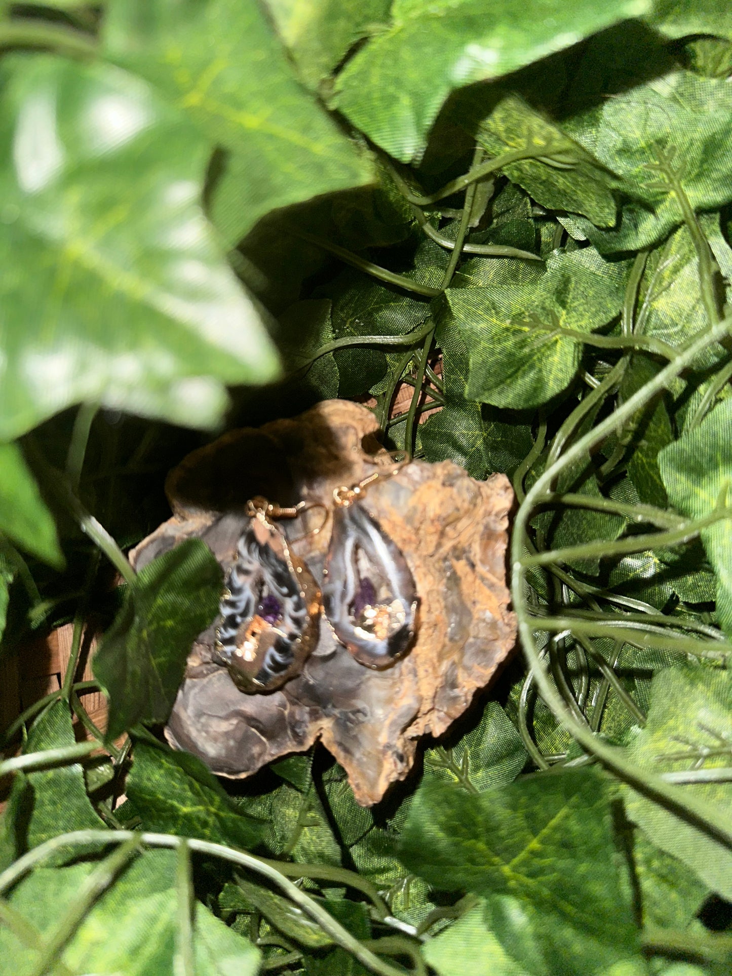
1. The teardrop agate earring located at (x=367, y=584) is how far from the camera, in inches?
About 7.2 in
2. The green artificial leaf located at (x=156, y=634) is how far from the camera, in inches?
About 7.0 in
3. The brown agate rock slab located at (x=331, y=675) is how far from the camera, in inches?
About 7.5 in
